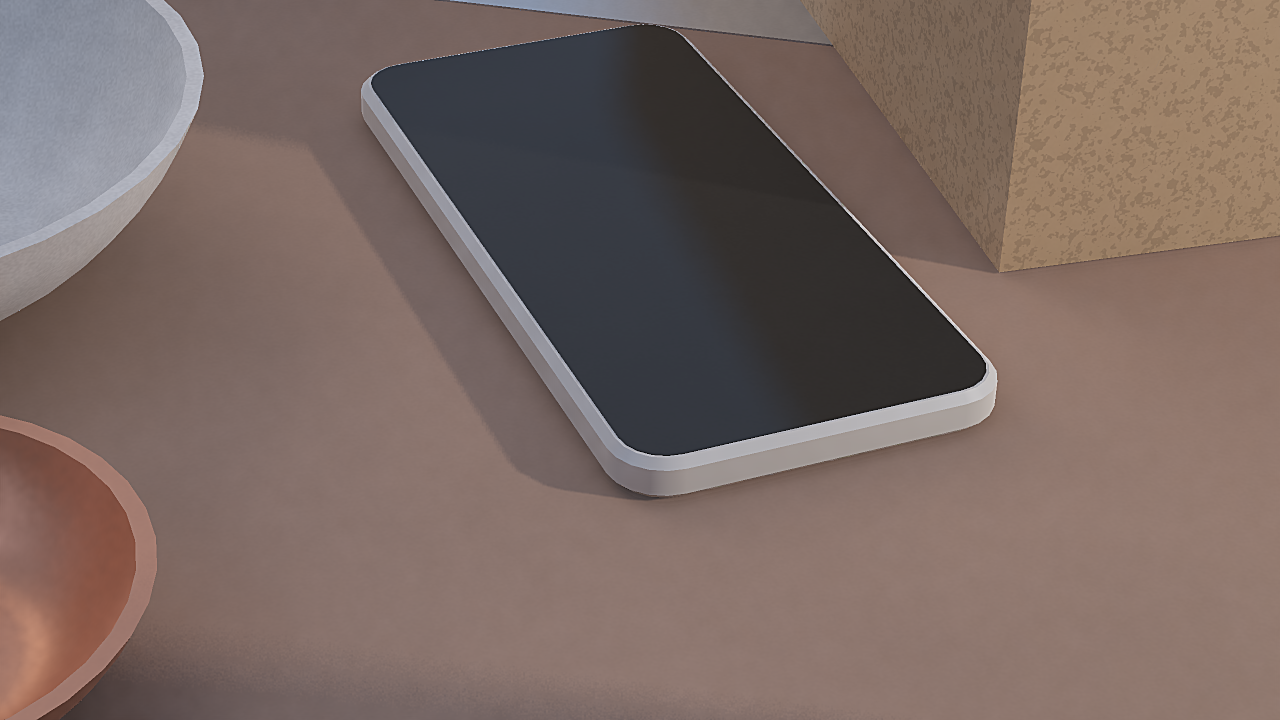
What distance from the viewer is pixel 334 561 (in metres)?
0.417

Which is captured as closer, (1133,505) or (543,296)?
(1133,505)

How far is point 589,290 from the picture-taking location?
469 millimetres

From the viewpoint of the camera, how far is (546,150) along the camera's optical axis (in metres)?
0.510

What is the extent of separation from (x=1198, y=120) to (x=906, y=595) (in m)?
0.124

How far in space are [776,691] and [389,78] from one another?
0.618 ft

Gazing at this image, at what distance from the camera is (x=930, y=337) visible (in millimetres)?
459

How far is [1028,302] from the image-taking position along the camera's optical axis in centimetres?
48.5

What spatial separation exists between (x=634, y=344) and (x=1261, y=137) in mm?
128

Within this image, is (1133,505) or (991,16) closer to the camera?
(1133,505)

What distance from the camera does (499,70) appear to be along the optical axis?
21.15 inches

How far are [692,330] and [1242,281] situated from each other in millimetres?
108

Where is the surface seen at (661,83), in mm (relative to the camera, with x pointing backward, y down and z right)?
(-534, -56, 4)

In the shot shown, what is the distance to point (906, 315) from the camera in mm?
465

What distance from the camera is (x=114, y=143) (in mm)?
492

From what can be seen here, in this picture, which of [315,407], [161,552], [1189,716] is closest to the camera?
[1189,716]

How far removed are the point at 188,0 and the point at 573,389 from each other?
0.179m

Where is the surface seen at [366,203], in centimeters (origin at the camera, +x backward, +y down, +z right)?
(-50.8, -3.0, -5.2)

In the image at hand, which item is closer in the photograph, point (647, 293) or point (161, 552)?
point (161, 552)

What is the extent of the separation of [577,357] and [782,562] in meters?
0.056

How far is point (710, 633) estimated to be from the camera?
0.405 m

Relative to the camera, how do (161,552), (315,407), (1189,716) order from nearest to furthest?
1. (1189,716)
2. (161,552)
3. (315,407)

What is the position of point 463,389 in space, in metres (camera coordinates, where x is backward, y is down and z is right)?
(-0.457, 0.005, -0.030)
